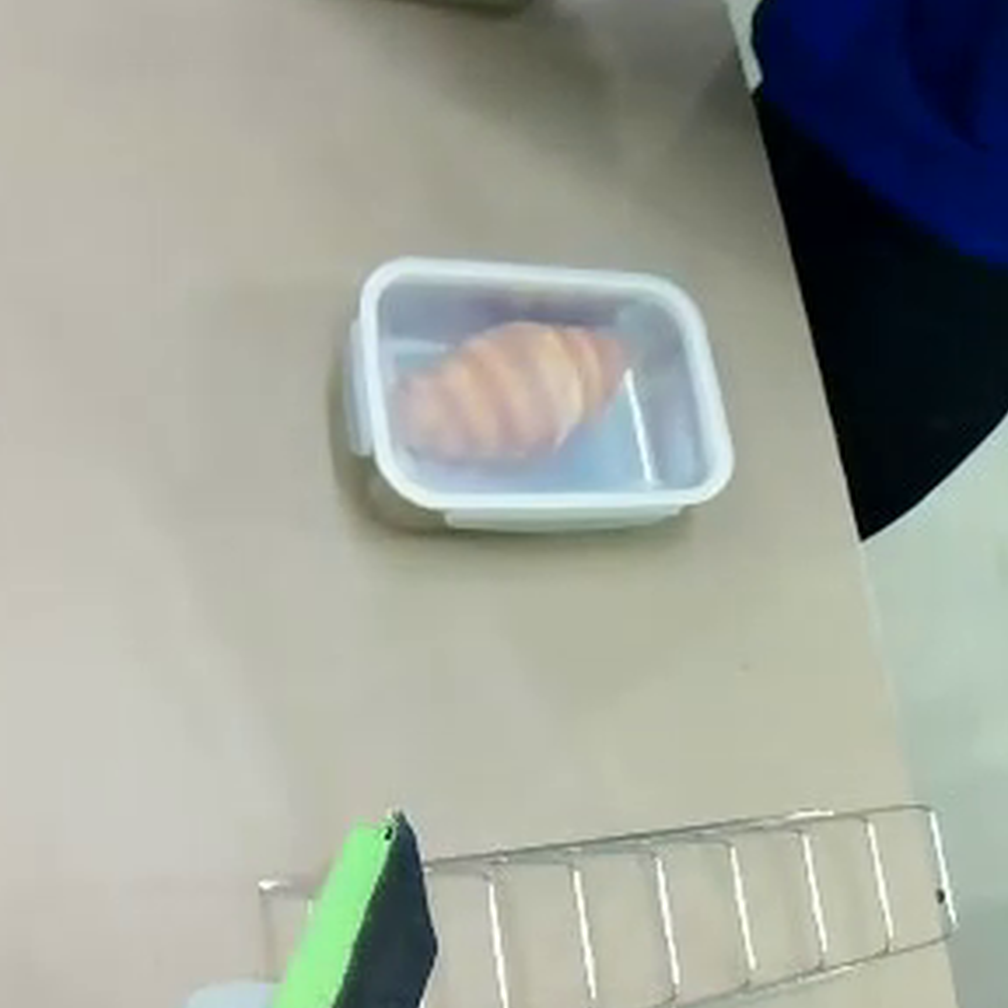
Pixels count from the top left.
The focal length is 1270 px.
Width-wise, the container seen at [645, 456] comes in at 137 millimeters.
